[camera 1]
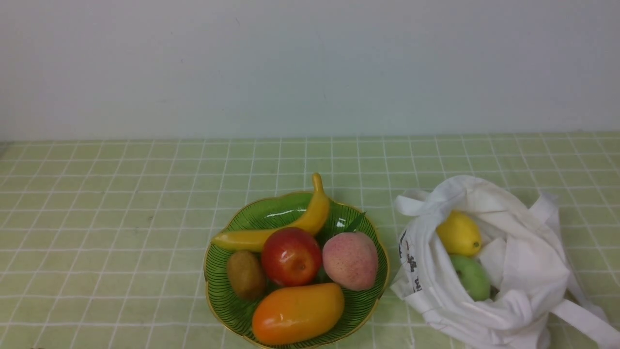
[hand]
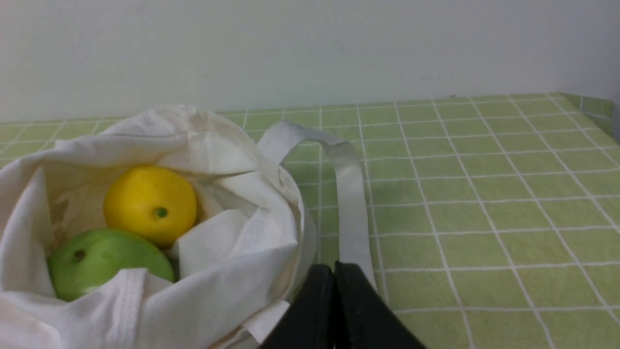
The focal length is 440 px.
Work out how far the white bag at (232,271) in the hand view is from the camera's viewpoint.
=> Close to 235 mm.
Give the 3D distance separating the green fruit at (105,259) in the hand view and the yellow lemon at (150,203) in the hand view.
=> The distance is about 53 mm.
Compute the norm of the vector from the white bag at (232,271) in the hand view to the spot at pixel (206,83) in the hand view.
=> Roughly 386 mm.
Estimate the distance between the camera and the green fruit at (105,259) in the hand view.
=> Approximately 251 mm.
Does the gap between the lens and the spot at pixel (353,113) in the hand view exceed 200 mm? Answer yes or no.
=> yes
